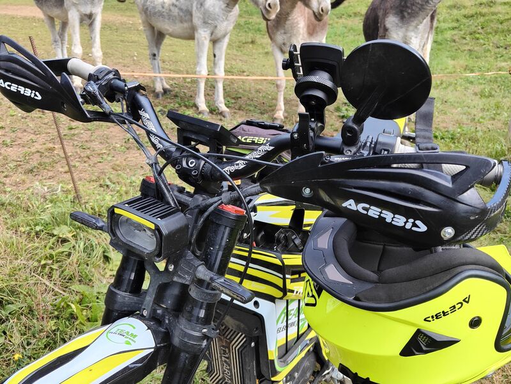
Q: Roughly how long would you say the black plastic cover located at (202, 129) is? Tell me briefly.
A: Somewhere around 0.16 metres.
